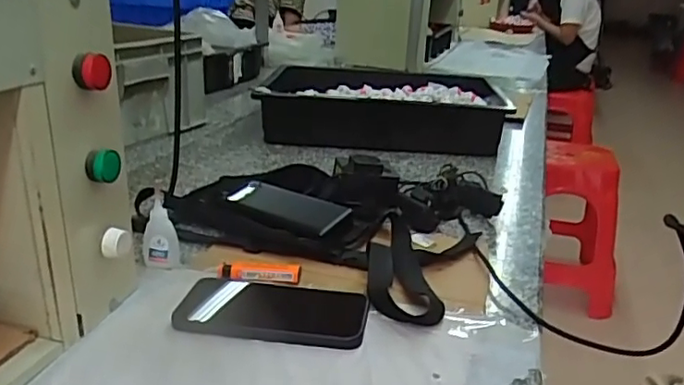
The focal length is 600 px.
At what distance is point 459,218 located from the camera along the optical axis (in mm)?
777

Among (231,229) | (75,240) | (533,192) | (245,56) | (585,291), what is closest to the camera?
(75,240)

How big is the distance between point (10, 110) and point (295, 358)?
10.99 inches

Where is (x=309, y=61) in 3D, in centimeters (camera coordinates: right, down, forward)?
(-10.3, -41.4, 189.8)

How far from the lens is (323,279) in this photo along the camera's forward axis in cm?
60.5

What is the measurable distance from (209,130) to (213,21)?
0.766 m

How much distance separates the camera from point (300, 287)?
0.579 m

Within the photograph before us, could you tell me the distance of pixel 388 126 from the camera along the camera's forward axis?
3.370 ft

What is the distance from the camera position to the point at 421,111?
1020mm

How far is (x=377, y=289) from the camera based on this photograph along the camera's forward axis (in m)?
0.579

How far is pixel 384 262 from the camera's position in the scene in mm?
608

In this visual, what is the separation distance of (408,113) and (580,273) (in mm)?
1172

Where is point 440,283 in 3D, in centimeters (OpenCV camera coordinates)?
(10.3, 9.5, 61.8)

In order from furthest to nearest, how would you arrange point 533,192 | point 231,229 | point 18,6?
point 533,192 > point 231,229 > point 18,6

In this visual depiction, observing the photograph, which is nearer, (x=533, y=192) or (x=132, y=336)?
(x=132, y=336)

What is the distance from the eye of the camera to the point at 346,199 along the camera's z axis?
2.550 feet

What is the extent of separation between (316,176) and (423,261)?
0.211m

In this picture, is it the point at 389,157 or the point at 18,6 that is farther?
the point at 389,157

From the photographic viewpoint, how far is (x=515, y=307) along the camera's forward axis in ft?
1.896

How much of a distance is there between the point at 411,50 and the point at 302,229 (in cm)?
129.5

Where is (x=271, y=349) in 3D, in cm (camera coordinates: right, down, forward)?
(-5.8, 13.0, 49.6)

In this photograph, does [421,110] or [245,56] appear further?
[245,56]

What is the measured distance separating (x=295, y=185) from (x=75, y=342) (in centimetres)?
32.7
